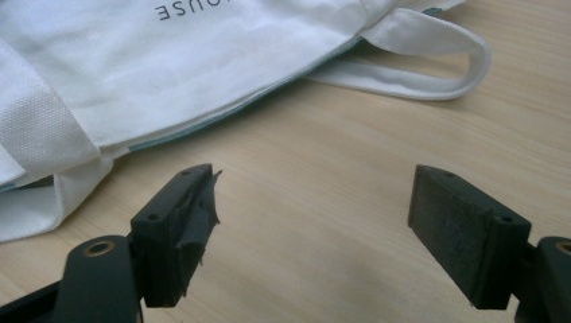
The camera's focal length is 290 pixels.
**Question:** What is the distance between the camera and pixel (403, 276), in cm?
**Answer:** Roughly 12.8 cm.

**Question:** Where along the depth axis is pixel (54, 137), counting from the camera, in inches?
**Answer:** About 5.3 in.

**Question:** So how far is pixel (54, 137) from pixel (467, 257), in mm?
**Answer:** Roughly 167 mm in a straight line.

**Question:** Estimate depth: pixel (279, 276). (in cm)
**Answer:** Depth: 13.0 cm.

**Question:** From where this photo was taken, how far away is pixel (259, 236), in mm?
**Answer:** It's about 139 mm away.

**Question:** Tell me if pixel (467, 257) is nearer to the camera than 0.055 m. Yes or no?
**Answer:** No

